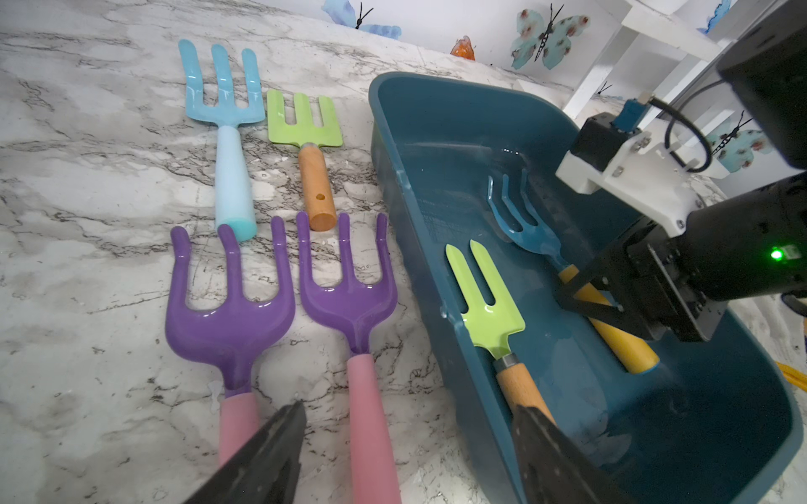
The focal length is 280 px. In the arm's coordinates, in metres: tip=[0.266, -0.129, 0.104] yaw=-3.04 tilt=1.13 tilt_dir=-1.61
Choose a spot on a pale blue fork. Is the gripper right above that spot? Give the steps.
Pale blue fork: pixel (233, 190)
Spot straight below the gripper: (368, 440)
Error right in the picture ≈ -0.111 m
Error up in the picture ≈ 0.141 m
Picture right, in the arm's axes = (cos(yaw), sin(yaw)) = (cos(-3.04), sin(-3.04)) = (-0.995, -0.101)
Picture up, in the arm's axes = (-sin(yaw), cos(yaw)) = (0.101, -0.995)
Move = error right × picture right + error up × picture up = -0.111 × (-0.995, -0.101) + 0.141 × (0.101, -0.995) = (0.125, -0.129) m
Goal = tip + move = (0.266, -0.129) + (0.125, -0.129) = (0.391, -0.258) m
Distance to move = √(0.125² + (-0.129)²) = 0.180 m
Lined up (within 0.02 m)? 0.180 ≥ 0.02, so no
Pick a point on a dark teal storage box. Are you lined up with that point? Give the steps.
Dark teal storage box: pixel (690, 431)
Spot straight below the gripper: (368, 440)
Error right in the picture ≈ 0.245 m
Error up in the picture ≈ 0.010 m
Picture right, in the arm's axes = (cos(yaw), sin(yaw)) = (cos(-3.04), sin(-3.04)) = (-0.995, -0.101)
Picture up, in the arm's axes = (-sin(yaw), cos(yaw)) = (0.101, -0.995)
Move = error right × picture right + error up × picture up = 0.245 × (-0.995, -0.101) + 0.010 × (0.101, -0.995) = (-0.243, -0.035) m
Goal = tip + move = (0.266, -0.129) + (-0.243, -0.035) = (0.023, -0.164) m
Distance to move = √((-0.243)² + (-0.035)²) = 0.246 m
Lined up (within 0.02 m)? 0.246 ≥ 0.02, so no
